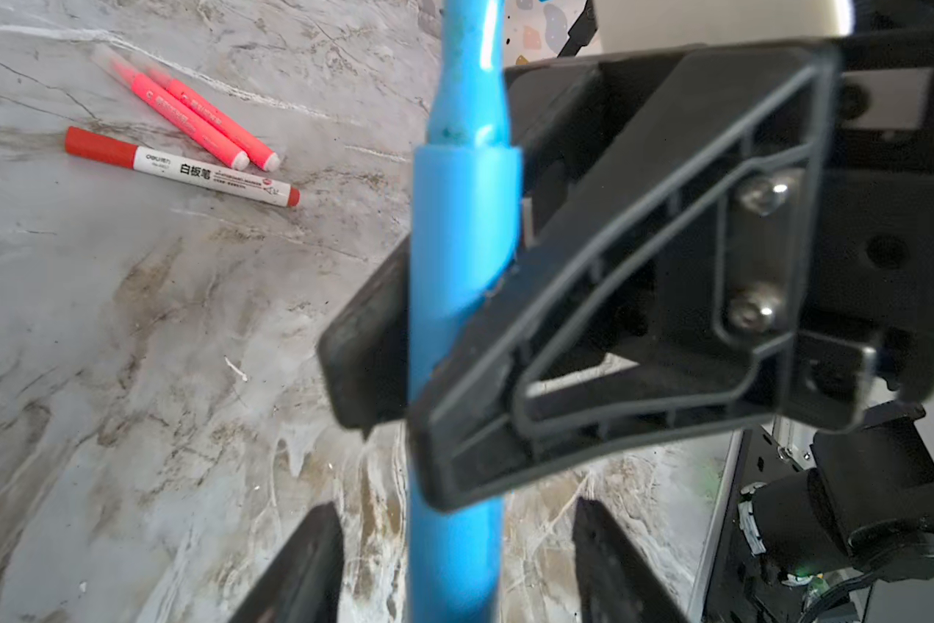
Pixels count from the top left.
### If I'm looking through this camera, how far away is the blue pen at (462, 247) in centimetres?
Approx. 6.9 centimetres

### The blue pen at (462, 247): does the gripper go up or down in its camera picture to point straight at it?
Up

